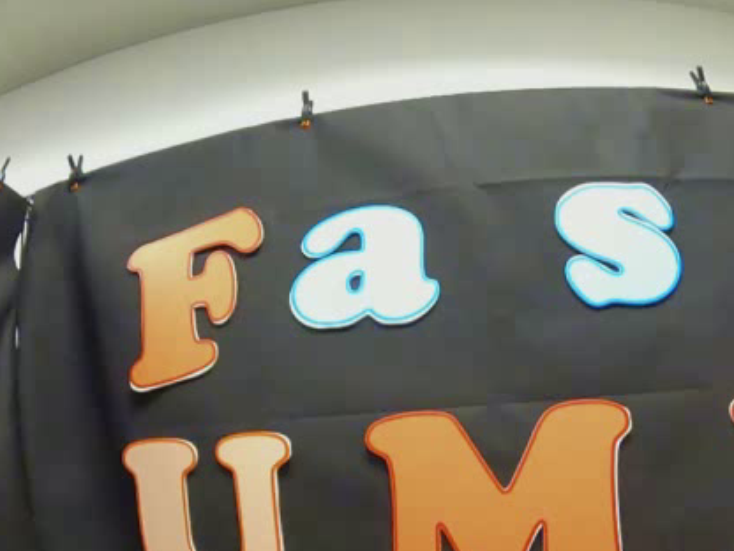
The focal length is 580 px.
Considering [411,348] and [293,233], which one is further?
[293,233]

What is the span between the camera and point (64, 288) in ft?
3.40

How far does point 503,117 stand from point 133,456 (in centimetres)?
92.9

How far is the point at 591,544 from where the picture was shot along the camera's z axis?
58.9cm

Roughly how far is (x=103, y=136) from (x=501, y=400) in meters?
1.30

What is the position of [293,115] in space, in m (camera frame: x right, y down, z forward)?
(-0.166, -0.420, 1.238)

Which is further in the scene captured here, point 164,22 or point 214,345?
point 164,22

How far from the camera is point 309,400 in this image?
0.79 metres

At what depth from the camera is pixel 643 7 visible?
1.33m

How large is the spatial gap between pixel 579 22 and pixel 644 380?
4.062 ft

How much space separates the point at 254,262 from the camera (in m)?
0.94

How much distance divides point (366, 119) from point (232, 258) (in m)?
0.40

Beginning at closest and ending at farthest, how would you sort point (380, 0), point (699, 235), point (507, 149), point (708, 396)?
1. point (708, 396)
2. point (699, 235)
3. point (507, 149)
4. point (380, 0)

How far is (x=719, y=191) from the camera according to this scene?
0.81 metres

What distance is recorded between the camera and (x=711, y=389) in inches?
25.78

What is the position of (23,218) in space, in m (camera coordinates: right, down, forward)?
(-0.787, -0.202, 1.142)

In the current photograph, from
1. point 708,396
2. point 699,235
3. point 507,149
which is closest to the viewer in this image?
point 708,396

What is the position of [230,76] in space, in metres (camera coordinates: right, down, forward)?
(-0.369, -0.632, 1.433)

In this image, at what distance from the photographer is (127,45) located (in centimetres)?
176.2

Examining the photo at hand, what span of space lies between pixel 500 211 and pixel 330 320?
33.0 centimetres

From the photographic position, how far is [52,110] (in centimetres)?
153.2

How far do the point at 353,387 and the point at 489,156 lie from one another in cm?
50.5

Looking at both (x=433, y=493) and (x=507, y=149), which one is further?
(x=507, y=149)
